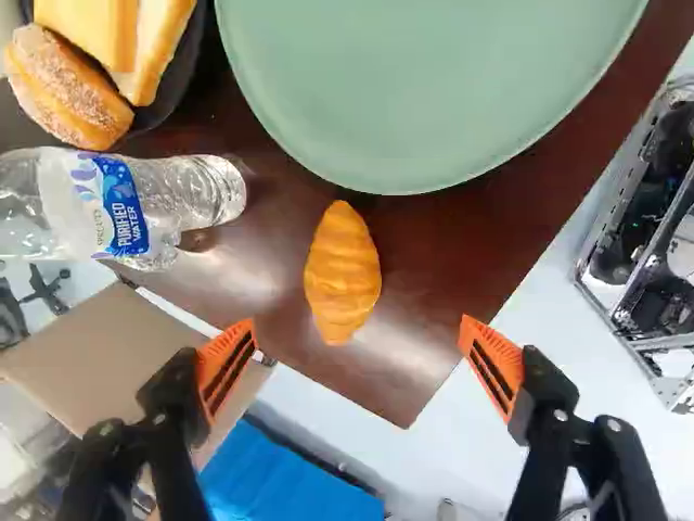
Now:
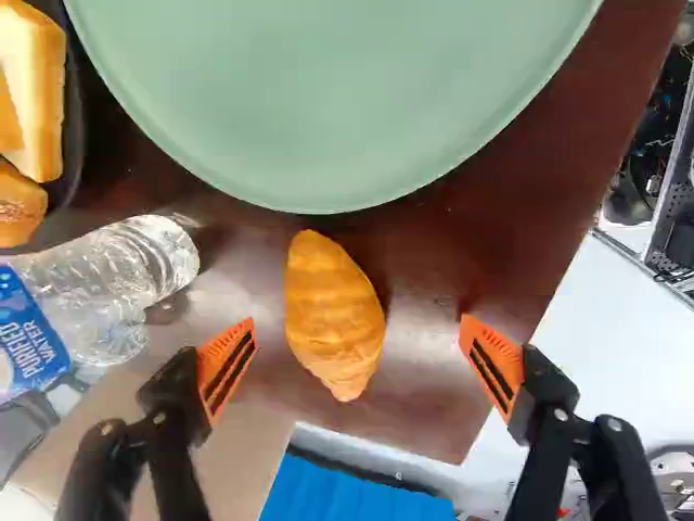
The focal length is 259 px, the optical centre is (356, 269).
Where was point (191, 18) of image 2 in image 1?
[306, 24]
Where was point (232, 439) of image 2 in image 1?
hidden
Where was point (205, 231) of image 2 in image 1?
[258, 182]
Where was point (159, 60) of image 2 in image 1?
[273, 45]
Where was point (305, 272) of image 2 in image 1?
[333, 230]
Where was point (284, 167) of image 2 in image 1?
[341, 149]
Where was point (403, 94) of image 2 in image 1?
[440, 123]
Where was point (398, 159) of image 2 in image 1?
[424, 166]
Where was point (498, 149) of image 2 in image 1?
[495, 178]
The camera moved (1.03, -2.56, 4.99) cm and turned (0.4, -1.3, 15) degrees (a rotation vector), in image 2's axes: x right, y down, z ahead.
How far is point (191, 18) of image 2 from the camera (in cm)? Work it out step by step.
In image 1: (306, 24)
Lens distortion: too large to triangulate
Estimated depth ≈ 12.3 cm
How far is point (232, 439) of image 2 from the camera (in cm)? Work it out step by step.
In image 1: hidden, so can't triangulate
Estimated depth ≈ 49.0 cm
